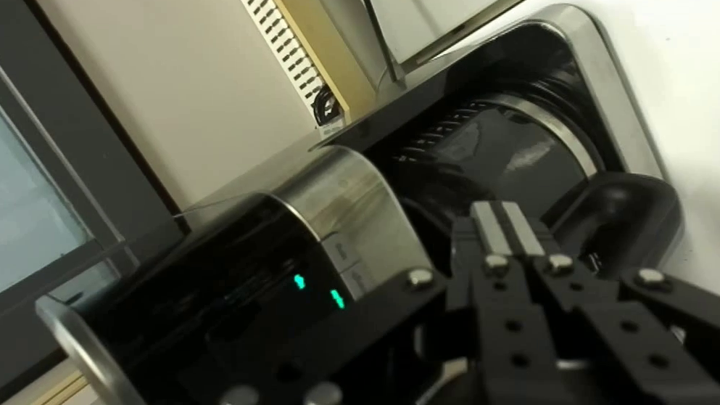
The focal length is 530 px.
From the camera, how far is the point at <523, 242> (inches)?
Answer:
Looks like 5.6 in.
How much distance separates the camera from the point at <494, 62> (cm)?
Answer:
Close to 36.2 cm.
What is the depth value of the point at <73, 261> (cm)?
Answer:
It's about 52.3 cm away.
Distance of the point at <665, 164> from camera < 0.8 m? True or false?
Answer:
true
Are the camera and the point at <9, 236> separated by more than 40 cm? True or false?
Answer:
true
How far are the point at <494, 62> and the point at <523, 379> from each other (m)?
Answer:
I get 0.315 m.
